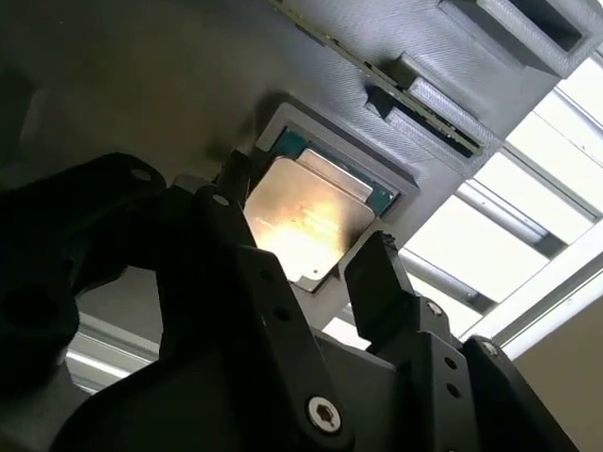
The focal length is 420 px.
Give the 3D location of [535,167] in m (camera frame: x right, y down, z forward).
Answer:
(0.091, -0.023, 0.167)

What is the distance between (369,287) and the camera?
13.6 cm

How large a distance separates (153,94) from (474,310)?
0.170 m

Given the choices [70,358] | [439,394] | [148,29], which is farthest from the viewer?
[70,358]

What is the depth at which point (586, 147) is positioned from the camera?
0.163m

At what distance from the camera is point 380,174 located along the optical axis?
0.487 feet

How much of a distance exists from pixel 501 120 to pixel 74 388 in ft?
0.482

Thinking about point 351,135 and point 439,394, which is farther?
point 351,135

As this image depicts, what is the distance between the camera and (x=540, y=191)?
0.565 ft

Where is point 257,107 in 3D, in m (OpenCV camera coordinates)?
(-0.015, -0.040, 0.142)

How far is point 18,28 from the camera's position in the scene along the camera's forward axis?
126 mm

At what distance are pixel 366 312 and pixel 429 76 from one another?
3.07 inches

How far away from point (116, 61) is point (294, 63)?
0.057 meters

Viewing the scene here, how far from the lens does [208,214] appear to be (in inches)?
3.96

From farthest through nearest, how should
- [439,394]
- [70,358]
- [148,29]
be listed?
1. [70,358]
2. [148,29]
3. [439,394]

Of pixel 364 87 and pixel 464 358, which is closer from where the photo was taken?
pixel 464 358

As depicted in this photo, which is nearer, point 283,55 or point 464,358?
point 464,358

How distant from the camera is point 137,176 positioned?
0.335 ft

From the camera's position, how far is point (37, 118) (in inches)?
5.51

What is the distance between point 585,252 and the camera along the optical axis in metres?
0.188

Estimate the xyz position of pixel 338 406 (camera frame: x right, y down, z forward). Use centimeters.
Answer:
(0.6, 2.8, 6.6)

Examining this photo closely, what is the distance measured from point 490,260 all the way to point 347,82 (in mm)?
106

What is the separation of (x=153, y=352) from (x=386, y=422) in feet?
0.526
